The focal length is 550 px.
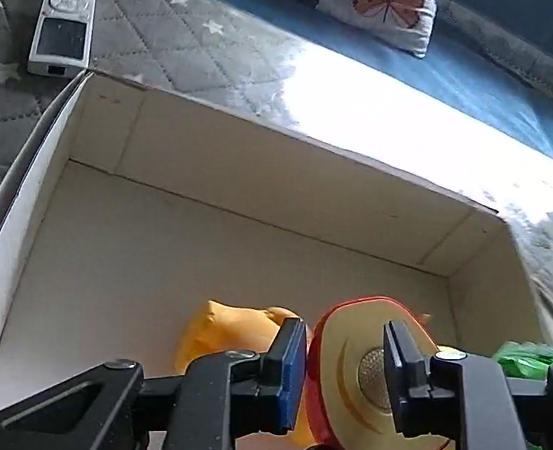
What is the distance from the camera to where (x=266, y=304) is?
0.30 meters

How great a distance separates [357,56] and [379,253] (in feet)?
3.52

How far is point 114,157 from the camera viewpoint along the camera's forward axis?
0.30 meters

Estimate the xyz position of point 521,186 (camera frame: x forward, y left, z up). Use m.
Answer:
(0.525, -0.254, 0.039)

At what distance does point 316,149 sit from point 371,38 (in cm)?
125.1

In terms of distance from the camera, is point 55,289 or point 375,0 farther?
point 375,0

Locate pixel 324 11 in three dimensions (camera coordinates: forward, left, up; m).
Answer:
(1.416, -0.123, 0.586)

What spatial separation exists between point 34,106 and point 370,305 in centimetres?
27.7

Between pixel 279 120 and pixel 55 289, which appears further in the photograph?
pixel 279 120

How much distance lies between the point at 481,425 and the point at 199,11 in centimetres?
49.6

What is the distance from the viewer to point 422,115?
0.54m

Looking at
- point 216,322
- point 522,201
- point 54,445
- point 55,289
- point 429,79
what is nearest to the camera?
point 54,445

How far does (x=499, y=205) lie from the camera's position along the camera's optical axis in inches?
19.05

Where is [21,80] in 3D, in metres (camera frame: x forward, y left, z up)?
(0.346, 0.183, 0.098)

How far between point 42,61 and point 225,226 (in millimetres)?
177

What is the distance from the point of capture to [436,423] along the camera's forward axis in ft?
0.34

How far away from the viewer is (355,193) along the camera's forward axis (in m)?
0.32

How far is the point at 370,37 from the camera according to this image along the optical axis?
1435mm

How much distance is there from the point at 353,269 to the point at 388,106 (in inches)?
9.22

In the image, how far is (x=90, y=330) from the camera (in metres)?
0.25

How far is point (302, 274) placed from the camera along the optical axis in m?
0.33

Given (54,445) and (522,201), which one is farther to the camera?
(522,201)

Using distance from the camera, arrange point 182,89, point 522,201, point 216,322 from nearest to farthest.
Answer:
point 216,322, point 182,89, point 522,201
